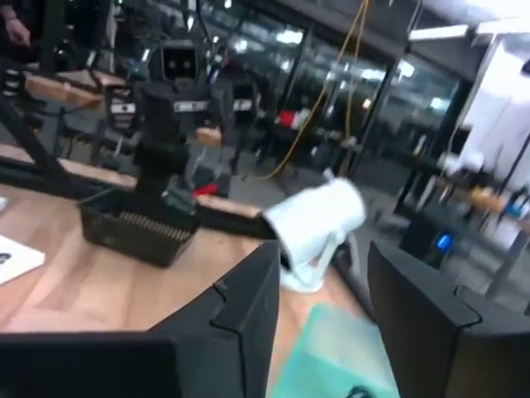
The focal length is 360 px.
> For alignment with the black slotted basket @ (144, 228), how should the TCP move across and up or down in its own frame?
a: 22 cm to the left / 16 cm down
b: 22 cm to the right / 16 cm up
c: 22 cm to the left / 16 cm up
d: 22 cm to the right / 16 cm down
a
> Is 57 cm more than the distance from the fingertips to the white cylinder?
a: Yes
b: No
a
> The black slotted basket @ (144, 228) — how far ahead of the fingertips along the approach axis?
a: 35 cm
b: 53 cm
a
